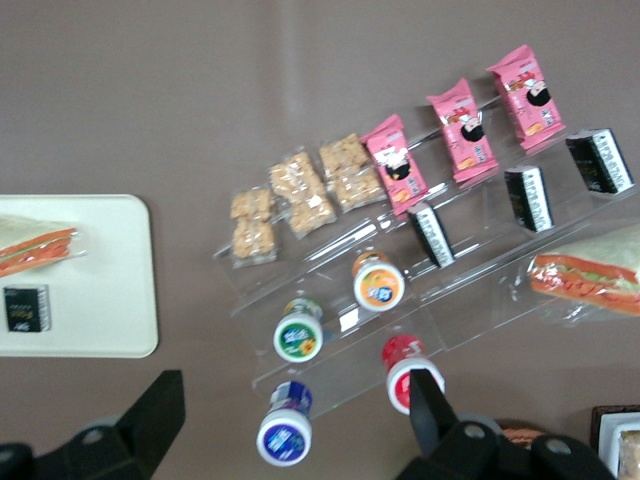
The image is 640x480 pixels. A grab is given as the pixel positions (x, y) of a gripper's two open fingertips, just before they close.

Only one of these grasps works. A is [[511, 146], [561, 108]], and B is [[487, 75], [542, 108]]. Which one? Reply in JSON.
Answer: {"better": "A", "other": "too_narrow"}

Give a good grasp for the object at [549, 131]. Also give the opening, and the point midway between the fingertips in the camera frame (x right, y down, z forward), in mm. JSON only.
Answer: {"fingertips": [[486, 111], [548, 82]], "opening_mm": 90, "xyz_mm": [263, -197, 522]}

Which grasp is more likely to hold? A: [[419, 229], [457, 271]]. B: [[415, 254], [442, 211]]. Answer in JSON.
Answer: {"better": "B", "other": "finger_hits_object"}

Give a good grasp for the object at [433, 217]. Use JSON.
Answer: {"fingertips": [[410, 242], [447, 225]]}

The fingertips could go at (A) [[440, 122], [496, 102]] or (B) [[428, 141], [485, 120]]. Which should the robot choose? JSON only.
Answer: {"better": "B", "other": "finger_hits_object"}

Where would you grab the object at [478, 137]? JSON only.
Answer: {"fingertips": [[429, 147], [486, 125]]}

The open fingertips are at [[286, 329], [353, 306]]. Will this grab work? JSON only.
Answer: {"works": false, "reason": "finger_hits_object"}

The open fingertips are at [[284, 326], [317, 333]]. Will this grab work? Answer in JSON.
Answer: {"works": false, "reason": "too_narrow"}

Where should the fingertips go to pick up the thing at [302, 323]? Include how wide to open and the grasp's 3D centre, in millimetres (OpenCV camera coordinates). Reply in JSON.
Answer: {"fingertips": [[271, 322], [331, 337]], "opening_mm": 76, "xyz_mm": [-29, 110, 473]}

